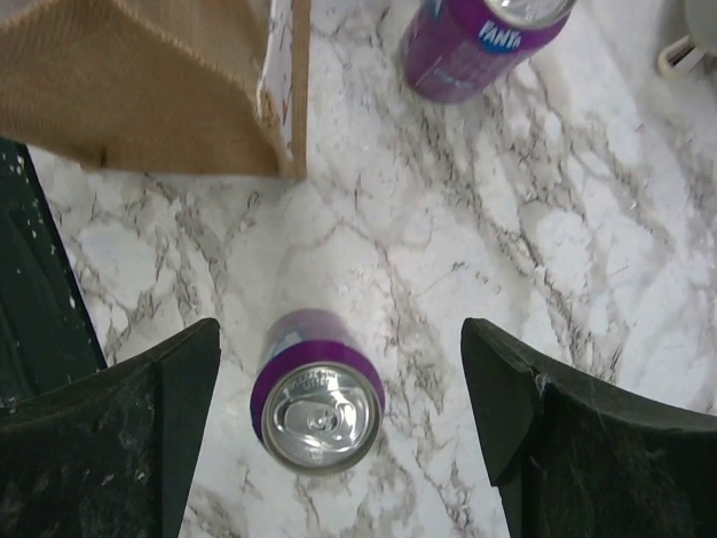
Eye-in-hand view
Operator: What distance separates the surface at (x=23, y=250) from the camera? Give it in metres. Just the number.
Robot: 0.280
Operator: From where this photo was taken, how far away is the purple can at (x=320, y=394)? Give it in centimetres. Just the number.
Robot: 19.6
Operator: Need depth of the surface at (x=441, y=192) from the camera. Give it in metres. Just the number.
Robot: 0.318
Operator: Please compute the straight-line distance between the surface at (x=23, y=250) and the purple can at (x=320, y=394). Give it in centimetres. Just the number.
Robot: 22.1
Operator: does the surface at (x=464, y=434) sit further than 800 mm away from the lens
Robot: No.
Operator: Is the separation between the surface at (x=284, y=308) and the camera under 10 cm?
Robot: No.
